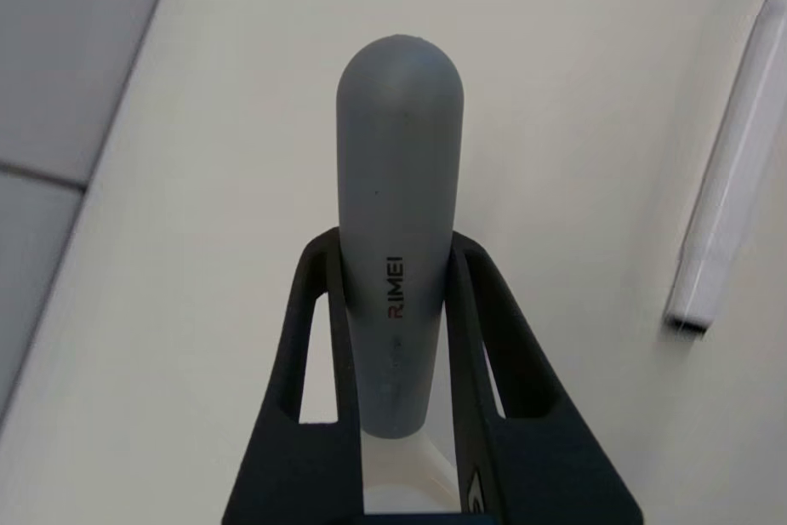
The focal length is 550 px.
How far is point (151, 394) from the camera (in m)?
0.26
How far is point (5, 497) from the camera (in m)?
0.28
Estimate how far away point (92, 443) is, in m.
0.27
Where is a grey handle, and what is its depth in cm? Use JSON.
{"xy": [399, 91], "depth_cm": 9.0}
